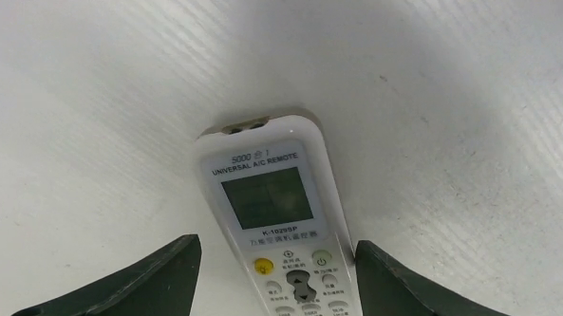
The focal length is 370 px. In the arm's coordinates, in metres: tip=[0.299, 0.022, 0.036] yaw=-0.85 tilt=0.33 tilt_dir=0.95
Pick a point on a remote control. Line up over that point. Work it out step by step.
Remote control: at (264, 170)
Where the gripper would land: (276, 243)
Error right in the image ≈ -0.004 m
Error up in the image ≈ 0.034 m
Image right, in the arm's axes = (cos(yaw), sin(yaw)) = (cos(-0.85), sin(-0.85)) = (0.660, -0.751)
Image up, in the arm's axes = (-sin(yaw), cos(yaw)) = (0.751, 0.660)
Move = error right × image right + error up × image up = -0.004 × (0.660, -0.751) + 0.034 × (0.751, 0.660) = (0.023, 0.025) m
Target = tip + move = (0.299, 0.022) + (0.023, 0.025) = (0.322, 0.047) m
Length of the move = √(0.023² + 0.025²) = 0.034 m
Lined up before the move (within 0.02 m)? 0.034 ≥ 0.02, so no
